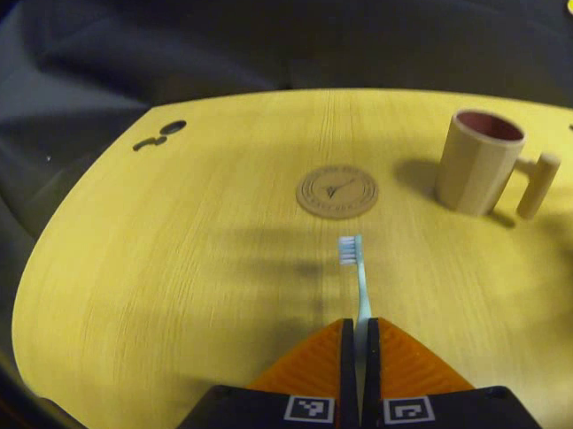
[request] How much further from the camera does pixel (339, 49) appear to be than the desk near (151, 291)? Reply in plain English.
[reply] It's 16.7cm deeper.
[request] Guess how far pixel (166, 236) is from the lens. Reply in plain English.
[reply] Its depth is about 29.5cm.
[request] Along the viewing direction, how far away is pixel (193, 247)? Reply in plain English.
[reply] That's 28.1cm.
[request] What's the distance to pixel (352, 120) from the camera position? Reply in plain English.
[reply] Its depth is about 42.7cm.
